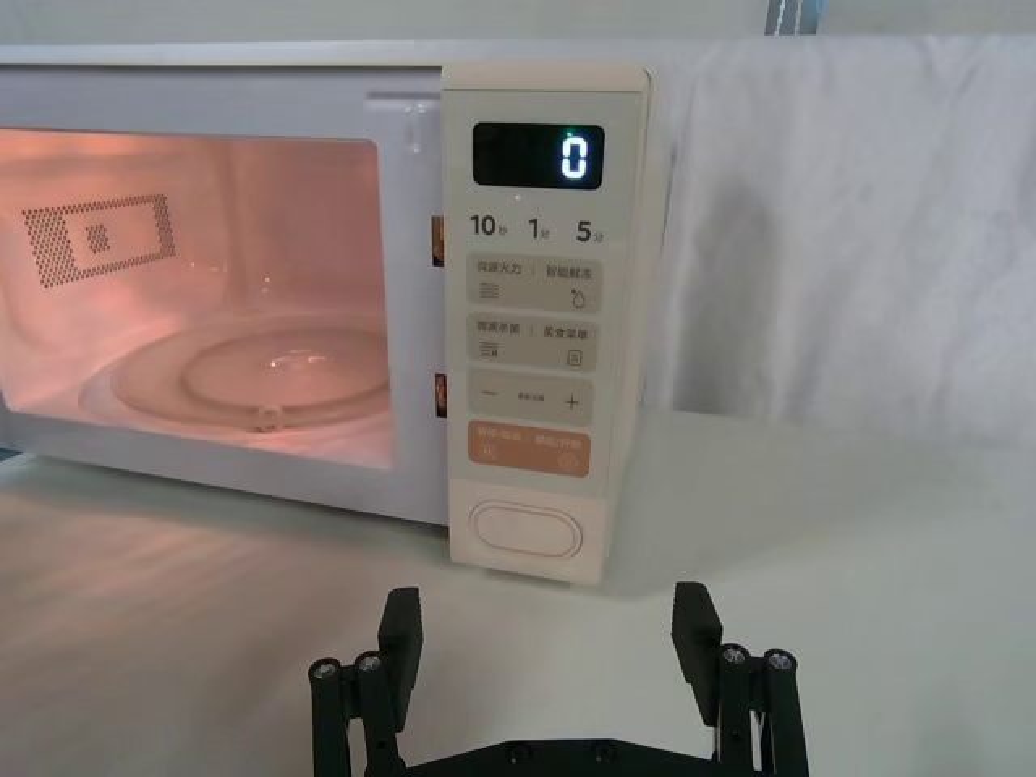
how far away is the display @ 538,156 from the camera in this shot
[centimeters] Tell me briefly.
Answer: In camera coordinates, the display @ 538,156 has a depth of 24.9 cm.
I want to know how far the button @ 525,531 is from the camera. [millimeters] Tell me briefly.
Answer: The button @ 525,531 is at a depth of 320 mm.
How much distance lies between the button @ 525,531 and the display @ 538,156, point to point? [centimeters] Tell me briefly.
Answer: From the button @ 525,531 to the display @ 538,156 it is 17.7 cm.
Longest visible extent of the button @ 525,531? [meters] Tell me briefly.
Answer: The true length of the button @ 525,531, not its pixel size, is 0.056 m.
